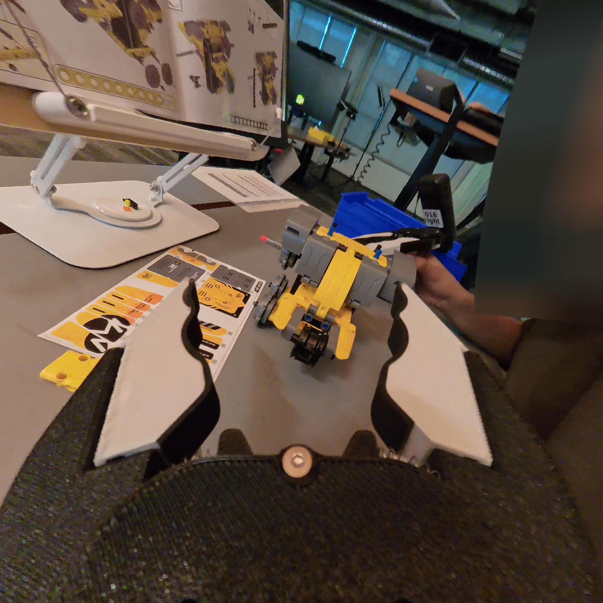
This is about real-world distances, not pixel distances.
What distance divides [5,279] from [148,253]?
4.56 inches

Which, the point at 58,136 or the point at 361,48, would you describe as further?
the point at 361,48

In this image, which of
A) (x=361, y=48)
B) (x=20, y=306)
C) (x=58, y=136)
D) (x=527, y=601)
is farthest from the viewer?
(x=361, y=48)

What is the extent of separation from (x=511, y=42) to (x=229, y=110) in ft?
18.401

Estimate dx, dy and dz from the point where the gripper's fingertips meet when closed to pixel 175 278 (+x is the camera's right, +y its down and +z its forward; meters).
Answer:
(-0.144, -0.012, 0.136)

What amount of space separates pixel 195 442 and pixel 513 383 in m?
0.431

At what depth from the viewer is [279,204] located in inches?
25.31

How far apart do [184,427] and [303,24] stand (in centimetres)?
723.9

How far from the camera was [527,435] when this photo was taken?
61mm

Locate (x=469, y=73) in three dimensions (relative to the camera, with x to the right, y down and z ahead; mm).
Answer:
(3021, -4102, 4561)

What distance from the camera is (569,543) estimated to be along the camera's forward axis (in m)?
0.045

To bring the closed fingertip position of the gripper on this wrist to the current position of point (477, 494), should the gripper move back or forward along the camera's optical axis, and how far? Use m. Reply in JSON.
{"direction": "back", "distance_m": 0.102}

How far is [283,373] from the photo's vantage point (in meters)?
0.249

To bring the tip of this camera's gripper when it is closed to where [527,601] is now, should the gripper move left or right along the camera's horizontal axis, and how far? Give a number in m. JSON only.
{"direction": "right", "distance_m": 0.033}

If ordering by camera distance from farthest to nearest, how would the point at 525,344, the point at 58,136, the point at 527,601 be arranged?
the point at 525,344 > the point at 58,136 > the point at 527,601

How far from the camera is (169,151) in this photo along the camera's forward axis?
2.800 metres

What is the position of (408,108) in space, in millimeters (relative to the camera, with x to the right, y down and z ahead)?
(630, -1137, 1491)

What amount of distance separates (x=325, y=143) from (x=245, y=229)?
13.910 ft

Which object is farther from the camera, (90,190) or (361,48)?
(361,48)

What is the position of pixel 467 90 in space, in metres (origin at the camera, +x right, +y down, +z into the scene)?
(3.026, -3.838, 4.604)

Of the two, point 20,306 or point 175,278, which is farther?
point 175,278

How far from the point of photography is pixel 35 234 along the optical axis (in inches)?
9.91

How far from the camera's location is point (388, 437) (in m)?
0.074

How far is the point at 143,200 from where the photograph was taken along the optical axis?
1.236ft

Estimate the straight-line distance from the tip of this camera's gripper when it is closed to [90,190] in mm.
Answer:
374

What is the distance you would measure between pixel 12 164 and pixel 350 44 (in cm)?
674.9

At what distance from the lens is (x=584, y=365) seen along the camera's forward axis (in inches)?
11.01
